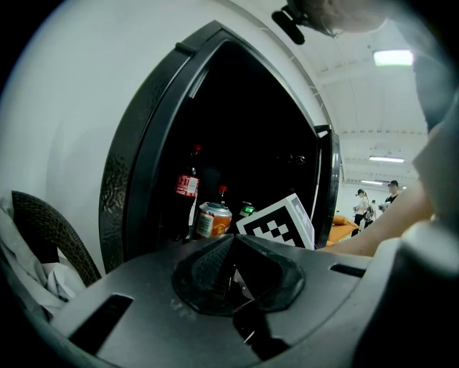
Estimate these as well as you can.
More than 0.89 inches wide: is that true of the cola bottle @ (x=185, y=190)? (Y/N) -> Y
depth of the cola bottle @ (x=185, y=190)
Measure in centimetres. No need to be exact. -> approximately 23 centimetres
